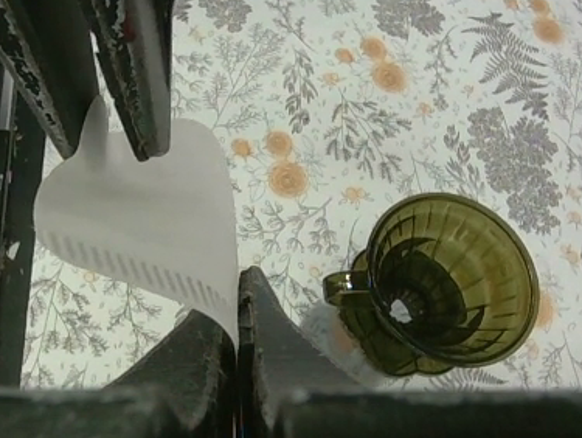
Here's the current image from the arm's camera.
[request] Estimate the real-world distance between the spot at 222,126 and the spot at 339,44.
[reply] Roughly 17.8 cm
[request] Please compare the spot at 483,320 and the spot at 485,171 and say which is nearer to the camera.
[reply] The spot at 483,320
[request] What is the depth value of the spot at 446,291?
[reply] Roughly 41.8 cm
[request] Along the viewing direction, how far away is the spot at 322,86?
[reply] Roughly 65.5 cm
